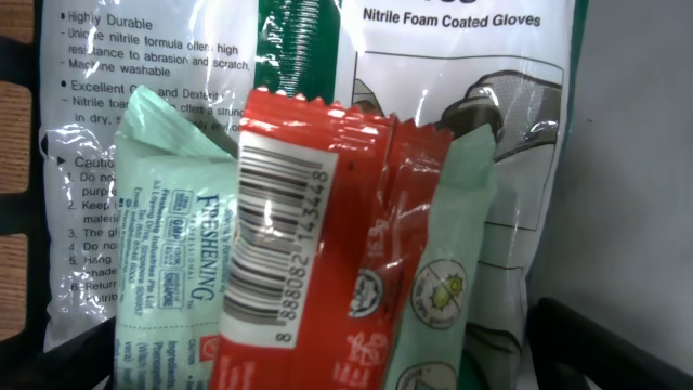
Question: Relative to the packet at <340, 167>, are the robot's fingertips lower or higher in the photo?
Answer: lower

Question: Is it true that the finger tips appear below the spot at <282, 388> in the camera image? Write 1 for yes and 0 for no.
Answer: 0

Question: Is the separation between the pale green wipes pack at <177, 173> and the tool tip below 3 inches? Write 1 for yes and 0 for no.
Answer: 1

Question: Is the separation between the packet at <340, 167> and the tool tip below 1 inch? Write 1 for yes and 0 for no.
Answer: 0

